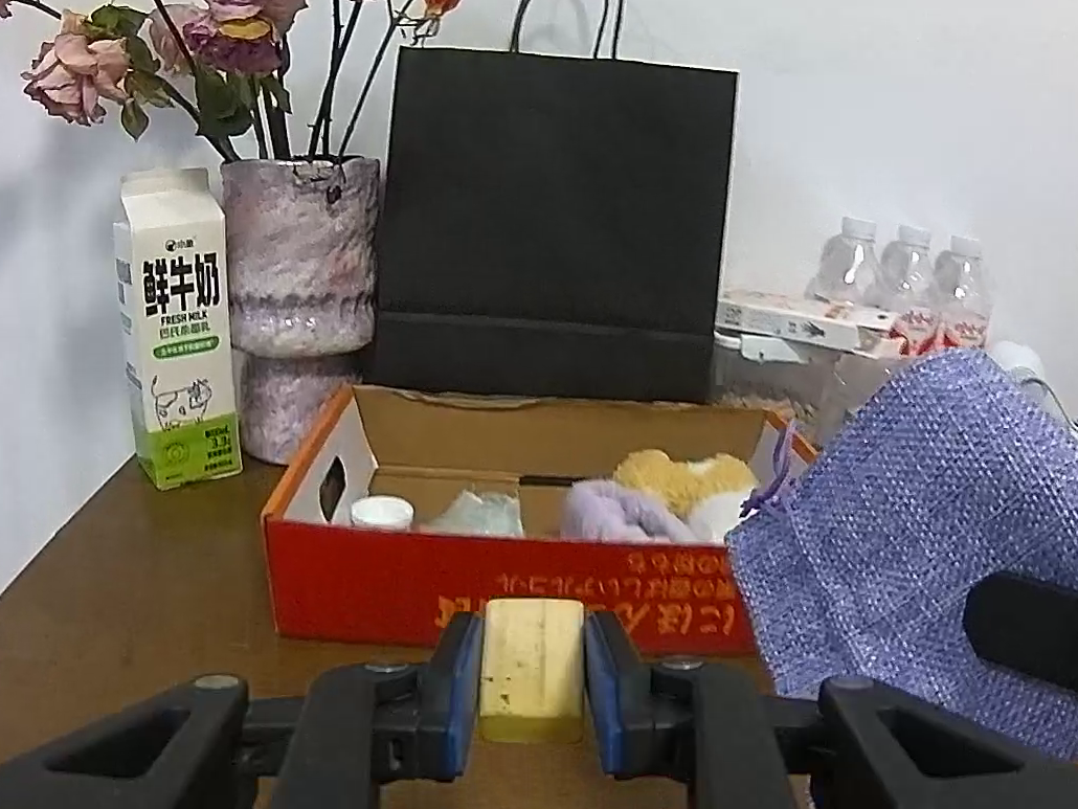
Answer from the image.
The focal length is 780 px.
Prompt: If the frame were rotated by two half-turns, where would the purple woven pouch sit relative to the pale yellow block seen at (536, 639), left or right?
[A] right
[B] left
Response: A

Prompt: If someone accidentally deleted half the image and the purple woven pouch vanished, which half went, left or right?
[A] left
[B] right
Response: B

